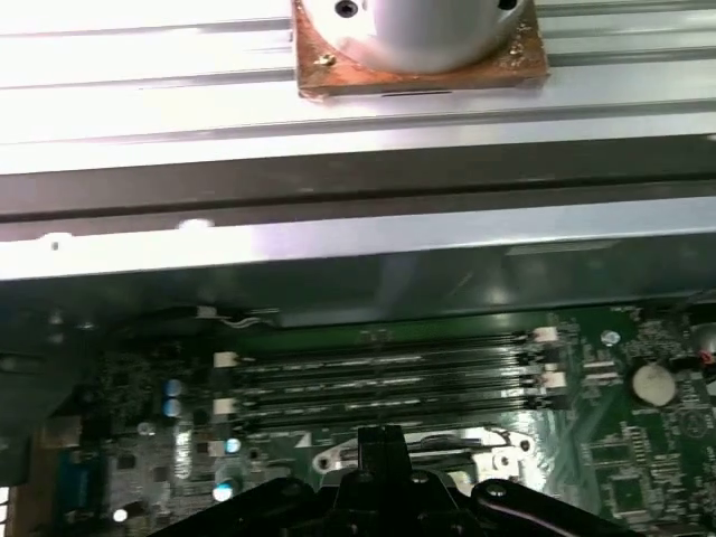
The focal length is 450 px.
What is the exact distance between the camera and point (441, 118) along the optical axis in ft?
0.892

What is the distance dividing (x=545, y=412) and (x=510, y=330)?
0.042m

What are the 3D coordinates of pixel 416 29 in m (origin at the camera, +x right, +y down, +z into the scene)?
(0.034, -0.136, 0.246)

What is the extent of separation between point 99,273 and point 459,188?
0.206ft

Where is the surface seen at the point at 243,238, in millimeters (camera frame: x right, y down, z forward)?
(-19, -6, 74)

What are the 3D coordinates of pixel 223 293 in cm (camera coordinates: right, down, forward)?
(-4.6, 0.7, 15.4)

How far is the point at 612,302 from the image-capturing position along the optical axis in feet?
0.734

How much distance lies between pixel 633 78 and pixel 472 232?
28.3 cm

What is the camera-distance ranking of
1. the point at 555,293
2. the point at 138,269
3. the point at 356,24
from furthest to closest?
the point at 356,24 > the point at 555,293 > the point at 138,269

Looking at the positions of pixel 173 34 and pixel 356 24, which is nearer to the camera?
pixel 356 24

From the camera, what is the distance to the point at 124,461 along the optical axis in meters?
0.202

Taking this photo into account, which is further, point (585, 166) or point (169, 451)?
point (169, 451)

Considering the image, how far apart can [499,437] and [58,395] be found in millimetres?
184

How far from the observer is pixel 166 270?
0.244 ft

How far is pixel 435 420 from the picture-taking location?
8.21 inches

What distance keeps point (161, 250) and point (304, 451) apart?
15.8 centimetres

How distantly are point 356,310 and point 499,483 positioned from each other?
10.0 centimetres

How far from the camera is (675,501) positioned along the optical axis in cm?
20.3

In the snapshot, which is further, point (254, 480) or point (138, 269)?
point (254, 480)

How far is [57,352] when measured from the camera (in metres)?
0.155

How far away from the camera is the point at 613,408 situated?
213 millimetres

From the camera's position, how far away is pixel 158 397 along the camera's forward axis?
21.0cm

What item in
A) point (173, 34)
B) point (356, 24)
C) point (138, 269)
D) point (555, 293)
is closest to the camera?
point (138, 269)
